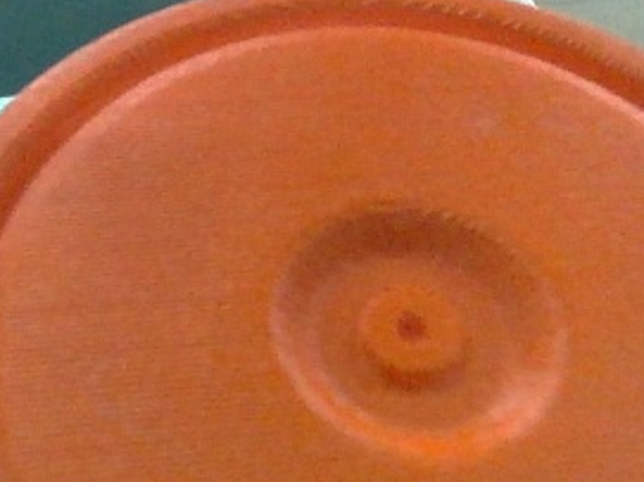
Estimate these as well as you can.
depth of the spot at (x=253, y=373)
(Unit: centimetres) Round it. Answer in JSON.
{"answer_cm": 7}
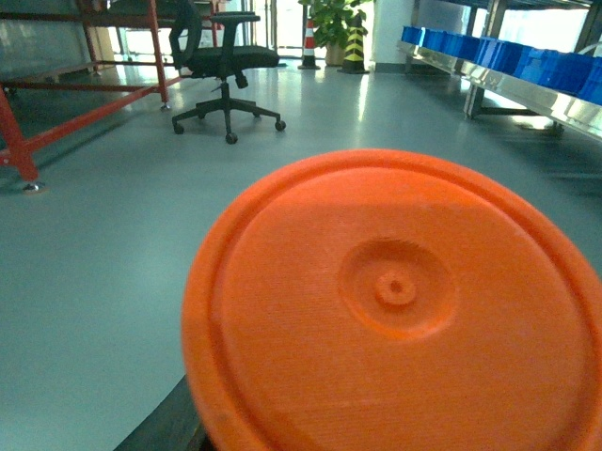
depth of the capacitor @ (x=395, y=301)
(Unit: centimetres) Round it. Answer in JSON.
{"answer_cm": 7}
